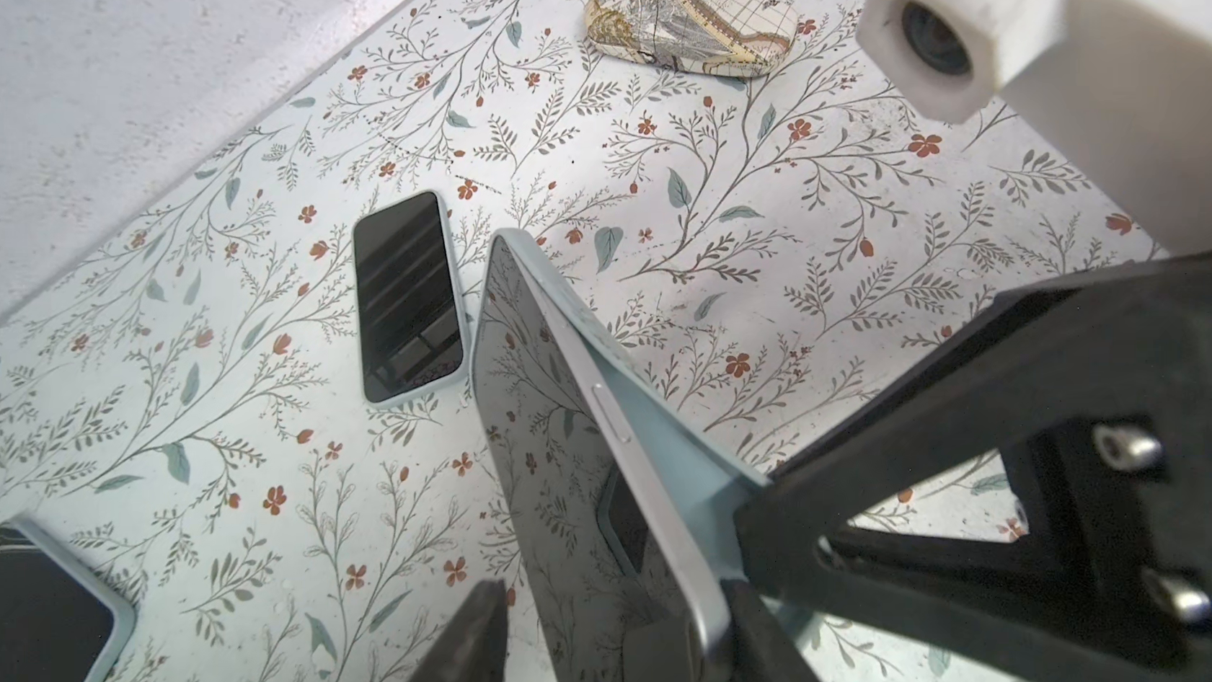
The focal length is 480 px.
Does the phone at (413, 329) measure less than 20cm from side to side? Reply YES or NO.

YES.

